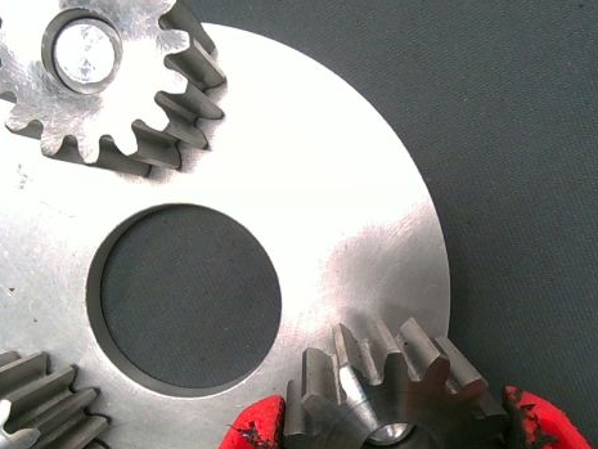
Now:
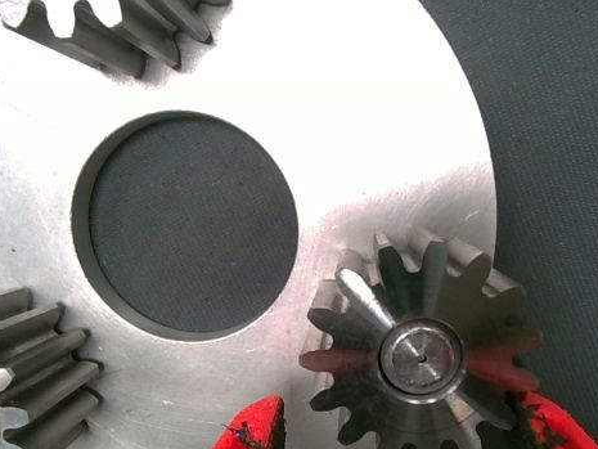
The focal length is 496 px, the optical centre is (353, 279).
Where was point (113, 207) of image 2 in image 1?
[122, 281]
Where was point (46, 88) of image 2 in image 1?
[68, 185]
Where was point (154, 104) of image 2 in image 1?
[159, 198]
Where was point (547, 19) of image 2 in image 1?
[489, 124]
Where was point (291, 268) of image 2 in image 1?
[275, 334]
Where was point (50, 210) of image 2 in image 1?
[68, 286]
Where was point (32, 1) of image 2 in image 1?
[67, 136]
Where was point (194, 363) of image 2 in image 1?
[191, 416]
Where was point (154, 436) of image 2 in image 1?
out of view
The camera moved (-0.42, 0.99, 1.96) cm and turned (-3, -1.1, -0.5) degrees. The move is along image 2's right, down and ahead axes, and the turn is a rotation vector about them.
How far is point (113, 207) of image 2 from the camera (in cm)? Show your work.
Same point in image 1: (122, 281)
Lens distortion: small
Without the rotation = (122, 281) rotated by (3, 1.1, 0.5) degrees = (133, 253)
Disparity in y = 253 − 207 = 46 px
Pixels from centre = 253 − 279 = -26 px
Depth = (focal length × move down − pixels from centre × move ahead) / disparity = (496 × 0.99 − (-26) × 1.96) / 46 = (491.04 − (-50.96)) / 46 = 542 / 46 = 11.8 cm
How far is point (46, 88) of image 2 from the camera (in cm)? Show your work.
Same point in image 1: (68, 185)
Lens distortion: small
Without the rotation = (68, 185) rotated by (3, 1.1, 0.5) degrees = (78, 157)
Disparity in y = 157 − 88 = 69 px
Pixels from centre = 157 − 279 = -122 px
Depth = (focal length × move down − pixels from centre × move ahead) / disparity = (496 × 0.99 − (-122) × 1.96) / 69 = (491.04 − (-239.12)) / 69 = 730.16 / 69 = 10.6 cm
